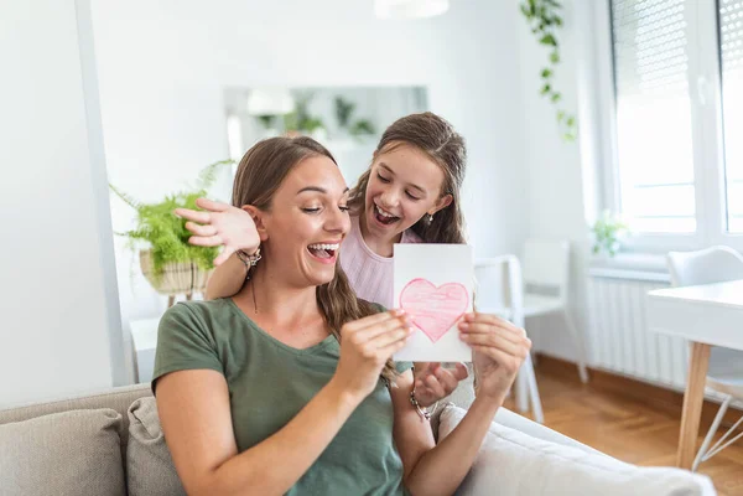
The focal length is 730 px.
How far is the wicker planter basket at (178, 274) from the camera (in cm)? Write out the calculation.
Opposite edges: (138, 259), (207, 280)
Real size ≈ 22.8 cm
Size in the image = √((207 - 138)² + (280 - 259)²) = 72 px
Depth = focal length × real size / size in the image = 730 × 22.8 / 72 = 231.2 cm
